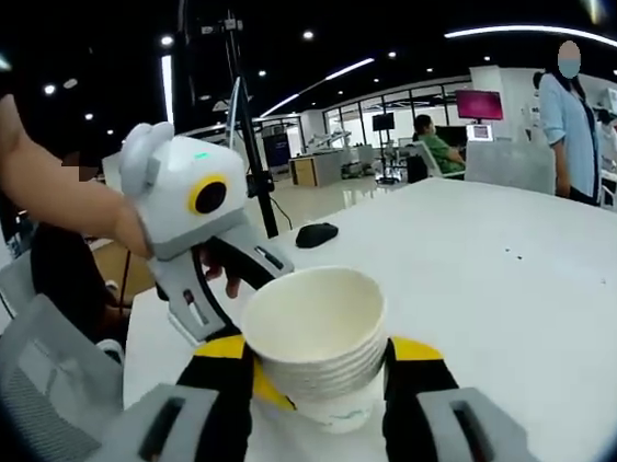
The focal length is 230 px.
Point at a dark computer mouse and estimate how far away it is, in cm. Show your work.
Location: (311, 235)
Opposite edges: (297, 235), (335, 235)
Apparent size = 335 - 297 = 38 px
Physical size ≈ 8.5 cm
Depth = focal length · physical size / apparent size = 230 · 8.5 / 38 = 51.4 cm
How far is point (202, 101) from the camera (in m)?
3.945
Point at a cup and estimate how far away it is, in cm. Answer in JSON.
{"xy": [297, 310], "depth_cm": 11.0}
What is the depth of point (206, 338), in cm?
11.8
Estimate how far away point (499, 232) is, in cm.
38.6
